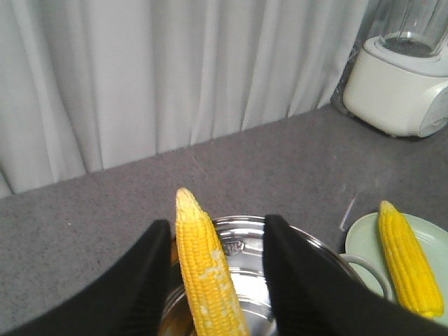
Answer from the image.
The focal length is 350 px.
The estimated depth of the yellow corn cob at 218,316 from the camera is 33.3 cm.
Centering the tool tip on the yellow corn cob at 218,316 calls for a sideways translation of 0.6 cm right.
